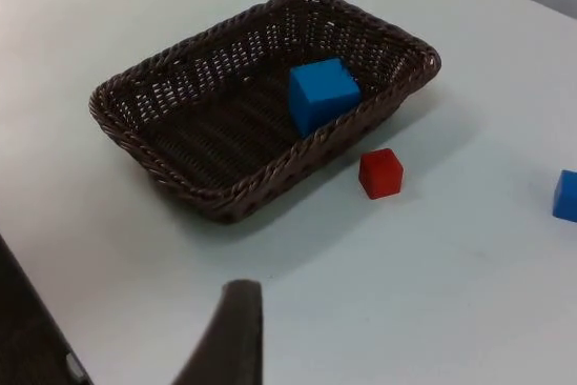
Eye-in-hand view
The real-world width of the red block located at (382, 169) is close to 4 centimetres.
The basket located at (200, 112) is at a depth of 63 centimetres.
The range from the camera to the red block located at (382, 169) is 54 centimetres.
